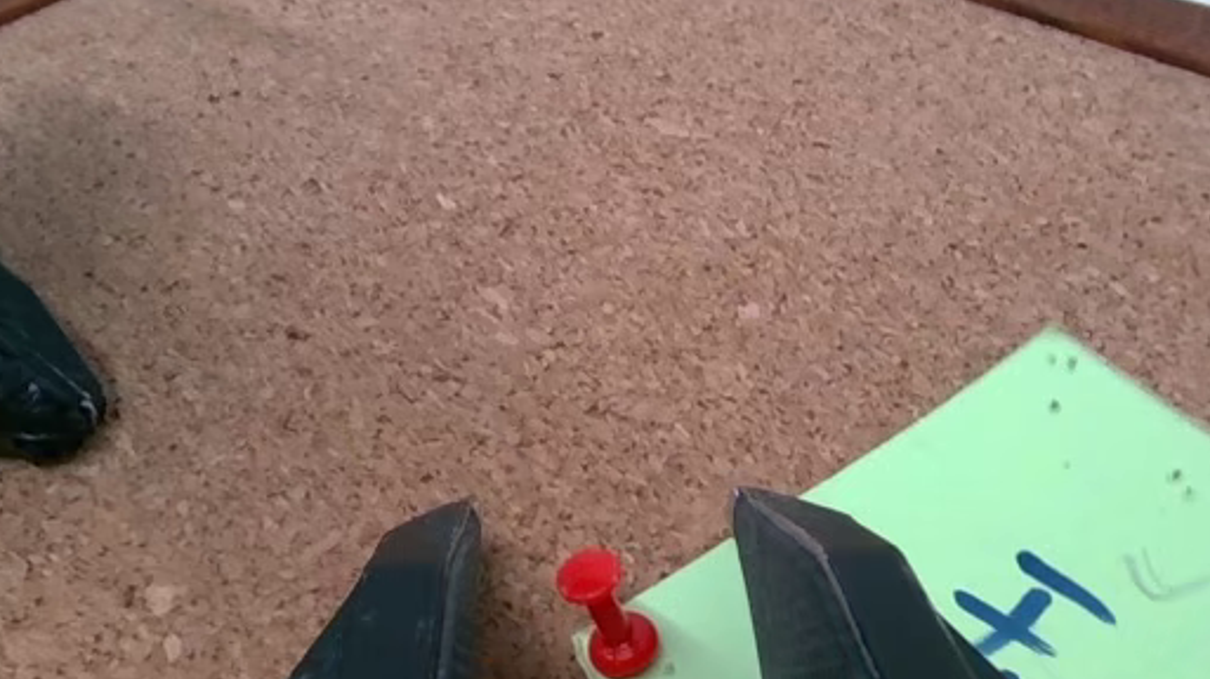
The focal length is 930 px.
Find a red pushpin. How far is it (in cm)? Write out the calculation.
Position in the image: (602, 616)
Edge pixels: (577, 552), (638, 674)
Apparent size = √((638 − 577)² + (674 − 552)²) = 136 px
True size ≈ 1.4 cm
Depth = focal length × true size ÷ apparent size = 930 × 1.4 ÷ 136 = 9.6 cm
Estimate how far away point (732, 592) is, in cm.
10.2
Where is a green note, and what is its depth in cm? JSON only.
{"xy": [1003, 600], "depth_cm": 9.9}
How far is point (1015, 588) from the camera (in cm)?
10.0
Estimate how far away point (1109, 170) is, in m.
0.143
